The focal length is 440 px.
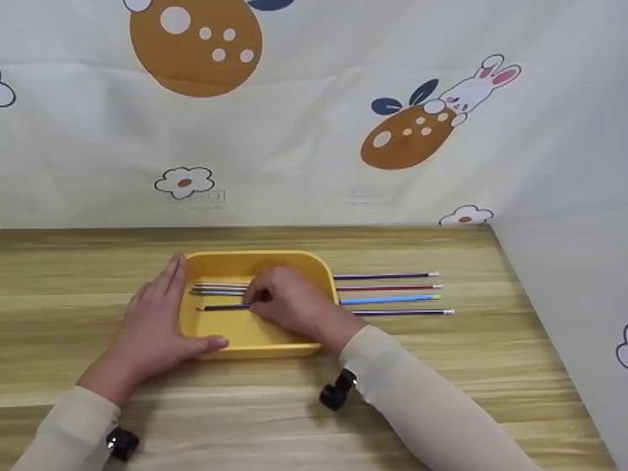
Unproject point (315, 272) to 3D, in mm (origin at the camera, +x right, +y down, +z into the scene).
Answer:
(2, 56, 674)

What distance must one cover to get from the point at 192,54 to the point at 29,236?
1.560 feet

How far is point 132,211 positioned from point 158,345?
26.1 centimetres

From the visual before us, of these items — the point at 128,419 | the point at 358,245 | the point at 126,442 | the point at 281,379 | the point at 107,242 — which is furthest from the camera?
the point at 358,245

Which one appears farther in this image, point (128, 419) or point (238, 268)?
point (238, 268)

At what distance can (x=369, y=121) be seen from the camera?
59.9 cm

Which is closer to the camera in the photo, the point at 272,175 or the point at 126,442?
the point at 126,442

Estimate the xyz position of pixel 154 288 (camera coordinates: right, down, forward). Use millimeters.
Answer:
(-224, 75, 593)

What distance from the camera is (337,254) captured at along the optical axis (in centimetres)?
78.3

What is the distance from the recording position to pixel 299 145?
62.1cm

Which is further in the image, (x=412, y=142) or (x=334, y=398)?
(x=412, y=142)

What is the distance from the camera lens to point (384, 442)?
0.603 m

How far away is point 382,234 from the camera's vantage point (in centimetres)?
84.2

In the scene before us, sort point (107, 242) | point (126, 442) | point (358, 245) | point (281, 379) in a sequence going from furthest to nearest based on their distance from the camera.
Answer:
point (358, 245)
point (107, 242)
point (281, 379)
point (126, 442)

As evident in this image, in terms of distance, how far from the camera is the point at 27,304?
61.7 cm

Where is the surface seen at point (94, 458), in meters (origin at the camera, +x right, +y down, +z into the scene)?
(-0.240, 0.245, 0.447)

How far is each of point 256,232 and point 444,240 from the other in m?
0.354

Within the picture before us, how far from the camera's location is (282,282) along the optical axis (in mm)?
611

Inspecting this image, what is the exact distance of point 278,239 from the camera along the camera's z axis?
2.572ft

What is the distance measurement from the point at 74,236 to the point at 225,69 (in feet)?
1.437

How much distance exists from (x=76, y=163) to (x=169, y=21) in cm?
25.5

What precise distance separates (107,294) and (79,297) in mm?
42

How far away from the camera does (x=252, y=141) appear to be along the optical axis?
0.588 metres
